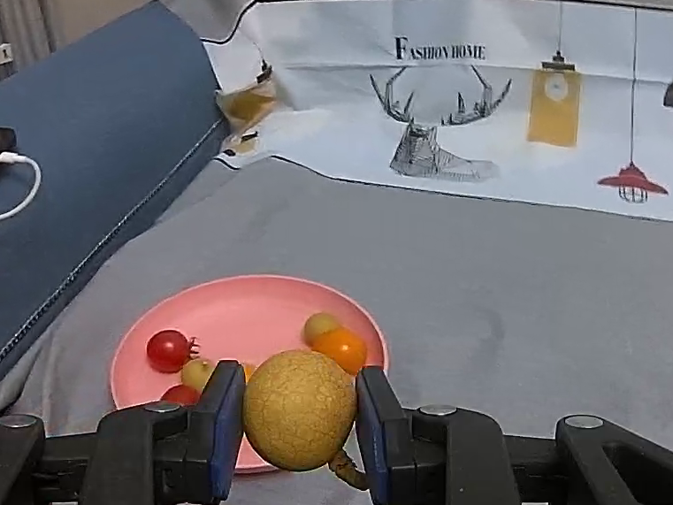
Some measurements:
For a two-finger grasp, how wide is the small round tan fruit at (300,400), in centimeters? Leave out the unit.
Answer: 2.2
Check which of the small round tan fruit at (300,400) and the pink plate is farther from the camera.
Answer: pink plate
